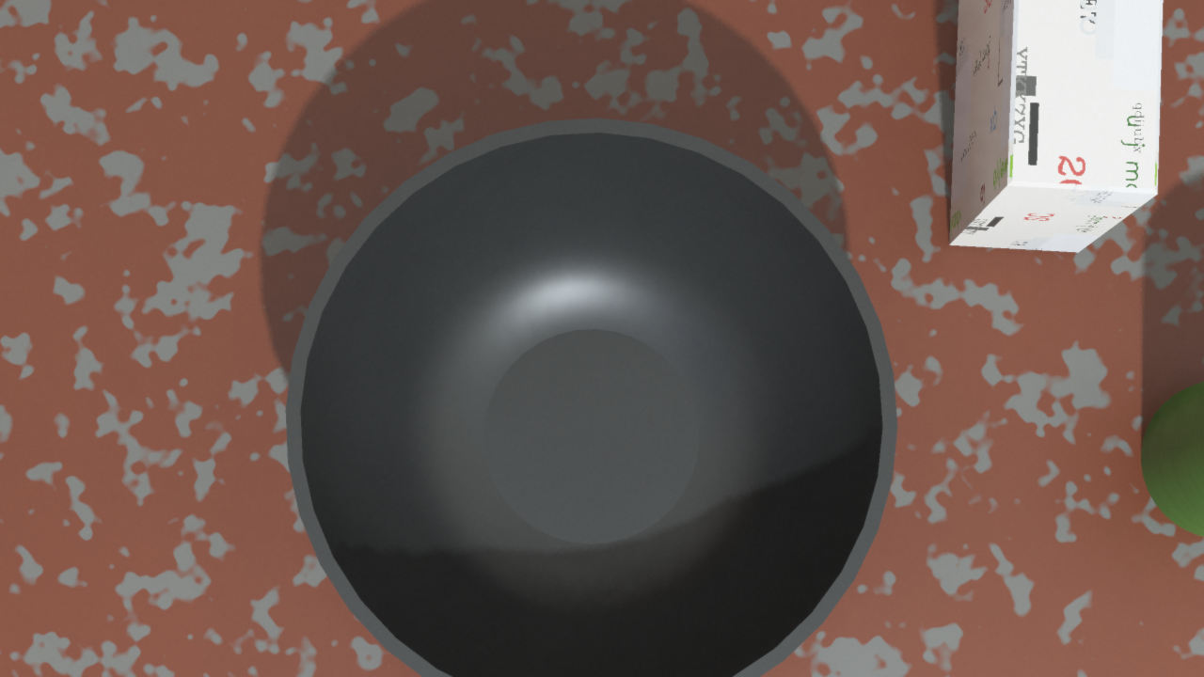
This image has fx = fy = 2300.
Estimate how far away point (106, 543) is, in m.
0.51
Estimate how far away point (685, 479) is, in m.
0.51
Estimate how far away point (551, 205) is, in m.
0.49
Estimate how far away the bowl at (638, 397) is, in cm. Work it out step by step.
Physical size ≈ 12.2 cm
Endpoints: (287, 397), (895, 397)
Size in the image = 895 - 287 = 608 px
Distance = focal length · physical size / size in the image = 2300 · 12.2 / 608 = 46.2 cm
